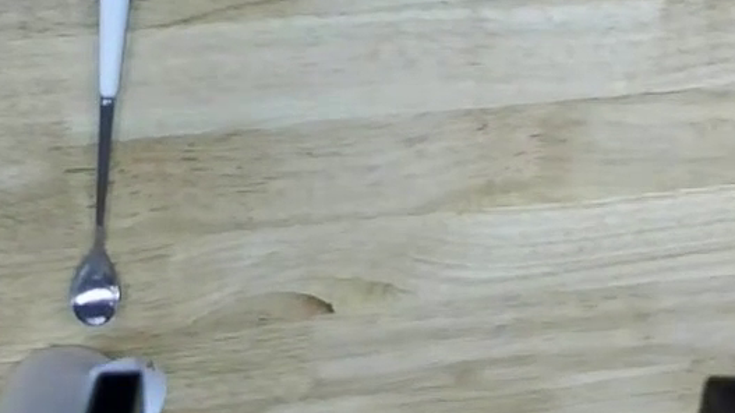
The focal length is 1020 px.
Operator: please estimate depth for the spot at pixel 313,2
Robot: It's about 47.1 centimetres away.
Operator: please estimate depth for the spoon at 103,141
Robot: It's about 47.1 centimetres away.
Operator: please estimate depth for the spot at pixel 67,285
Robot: It's about 49.6 centimetres away.
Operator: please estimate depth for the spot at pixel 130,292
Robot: It's about 50.4 centimetres away.
